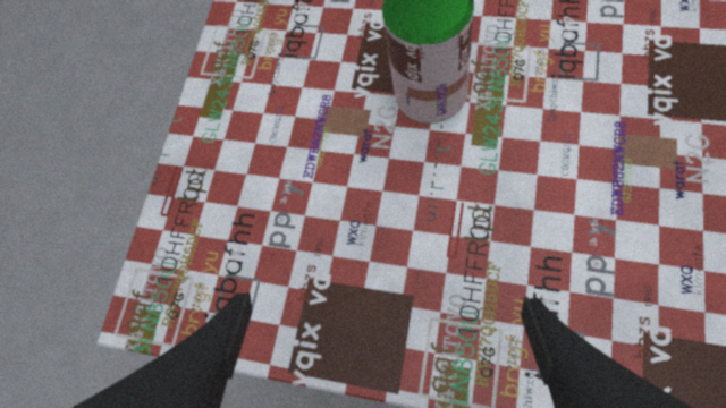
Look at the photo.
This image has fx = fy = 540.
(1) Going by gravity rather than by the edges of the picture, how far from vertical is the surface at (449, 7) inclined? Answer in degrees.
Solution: 90
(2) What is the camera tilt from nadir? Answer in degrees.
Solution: 22
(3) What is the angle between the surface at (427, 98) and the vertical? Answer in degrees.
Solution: 0
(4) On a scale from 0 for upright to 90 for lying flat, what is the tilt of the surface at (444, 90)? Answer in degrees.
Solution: 0
